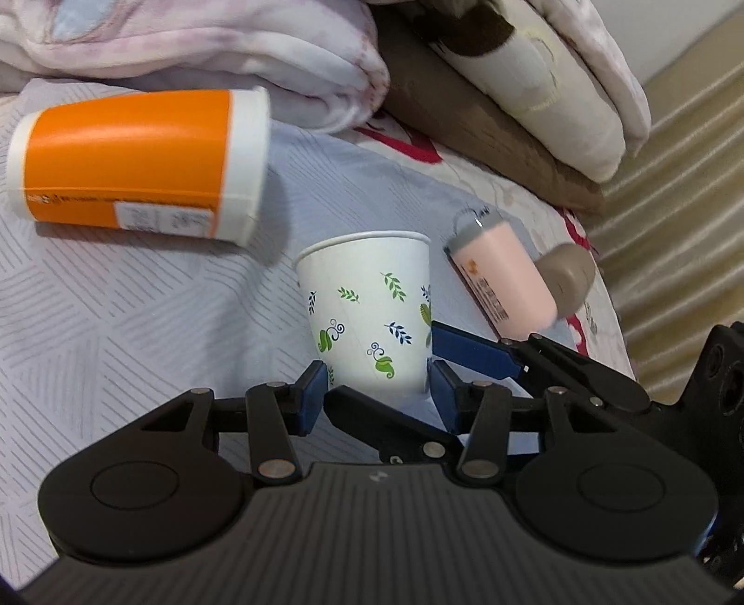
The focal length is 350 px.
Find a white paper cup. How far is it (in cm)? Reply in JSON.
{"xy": [365, 284], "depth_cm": 13.7}
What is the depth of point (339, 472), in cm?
6.0
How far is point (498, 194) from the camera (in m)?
0.489
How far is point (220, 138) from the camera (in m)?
0.129
